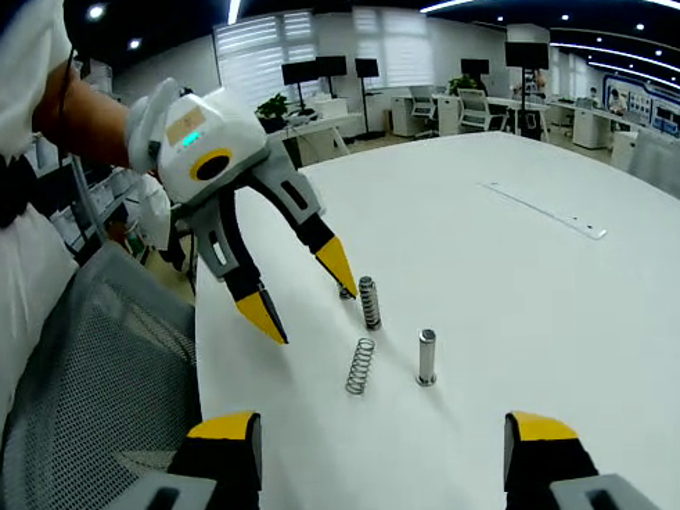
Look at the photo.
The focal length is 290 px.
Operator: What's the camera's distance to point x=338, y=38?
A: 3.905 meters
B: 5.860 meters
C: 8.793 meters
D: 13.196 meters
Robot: A
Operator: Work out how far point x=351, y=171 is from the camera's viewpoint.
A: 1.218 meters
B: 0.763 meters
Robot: B
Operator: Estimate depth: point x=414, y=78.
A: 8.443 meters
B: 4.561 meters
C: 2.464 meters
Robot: B
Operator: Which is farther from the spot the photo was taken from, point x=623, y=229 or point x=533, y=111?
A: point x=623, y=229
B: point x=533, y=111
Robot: B
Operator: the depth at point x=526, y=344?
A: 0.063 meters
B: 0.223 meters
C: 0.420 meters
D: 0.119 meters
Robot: B
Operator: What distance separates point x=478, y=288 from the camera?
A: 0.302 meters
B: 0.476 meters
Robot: A
